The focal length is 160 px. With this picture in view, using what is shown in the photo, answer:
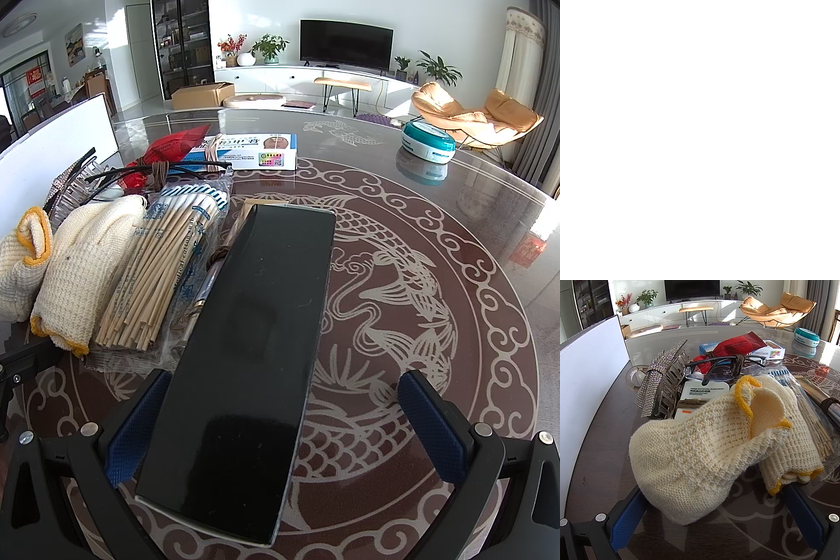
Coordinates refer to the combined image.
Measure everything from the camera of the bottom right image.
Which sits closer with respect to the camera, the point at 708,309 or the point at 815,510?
the point at 815,510

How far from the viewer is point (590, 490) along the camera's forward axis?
0.372 ft

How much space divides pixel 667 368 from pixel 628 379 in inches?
1.90

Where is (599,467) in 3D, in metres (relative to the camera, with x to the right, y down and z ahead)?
(-0.102, 0.044, 0.129)

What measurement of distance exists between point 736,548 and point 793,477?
64 millimetres

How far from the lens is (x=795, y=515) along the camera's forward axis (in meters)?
0.074

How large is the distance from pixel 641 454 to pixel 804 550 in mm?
130

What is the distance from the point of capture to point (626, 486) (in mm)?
116

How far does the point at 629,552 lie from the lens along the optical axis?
0.078 m

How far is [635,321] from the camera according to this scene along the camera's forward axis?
7.271ft

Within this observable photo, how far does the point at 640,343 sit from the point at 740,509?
1.368ft

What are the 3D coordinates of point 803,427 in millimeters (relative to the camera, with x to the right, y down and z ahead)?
(74, 4, 96)

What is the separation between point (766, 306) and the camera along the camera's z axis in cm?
144.8

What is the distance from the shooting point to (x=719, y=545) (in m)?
0.081

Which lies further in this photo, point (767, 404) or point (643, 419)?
point (643, 419)

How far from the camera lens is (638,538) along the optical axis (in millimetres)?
86
